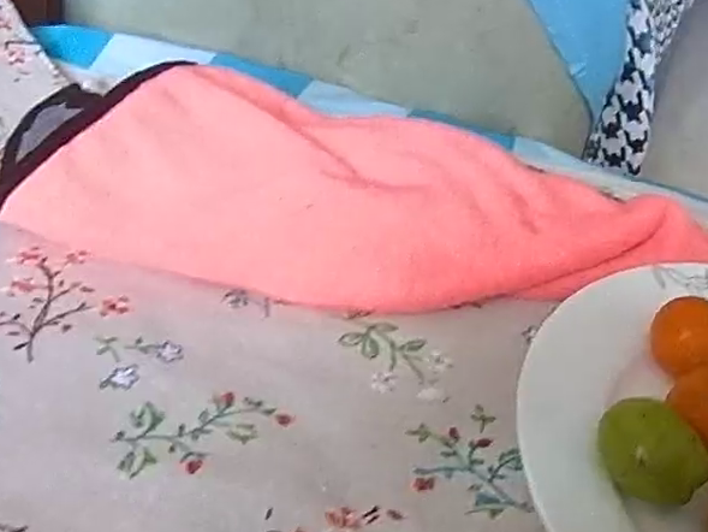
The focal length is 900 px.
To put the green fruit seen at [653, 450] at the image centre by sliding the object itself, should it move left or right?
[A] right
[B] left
B
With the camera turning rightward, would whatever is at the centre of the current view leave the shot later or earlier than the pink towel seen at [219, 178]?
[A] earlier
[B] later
B
